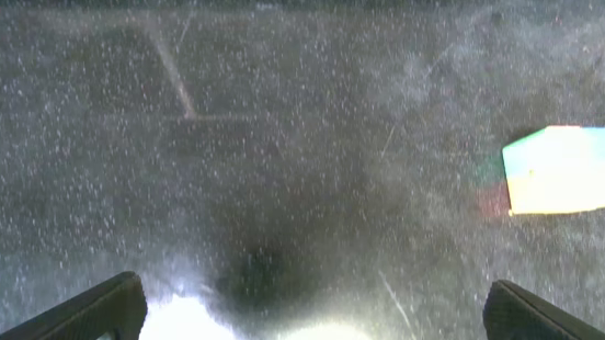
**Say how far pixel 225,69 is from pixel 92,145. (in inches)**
approx. 4.2 in

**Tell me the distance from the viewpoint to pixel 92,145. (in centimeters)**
approx. 24.7 cm

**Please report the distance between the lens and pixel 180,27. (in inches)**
approx. 11.0 in

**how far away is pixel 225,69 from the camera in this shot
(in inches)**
approx. 10.8 in

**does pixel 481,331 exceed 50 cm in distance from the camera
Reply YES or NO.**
NO

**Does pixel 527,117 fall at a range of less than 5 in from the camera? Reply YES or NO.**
NO

